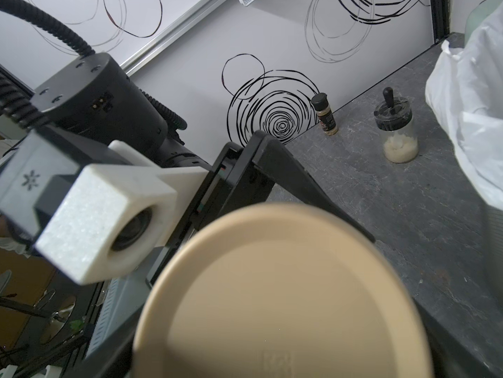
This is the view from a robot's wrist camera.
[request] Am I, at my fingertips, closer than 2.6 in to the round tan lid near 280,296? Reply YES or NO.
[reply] YES
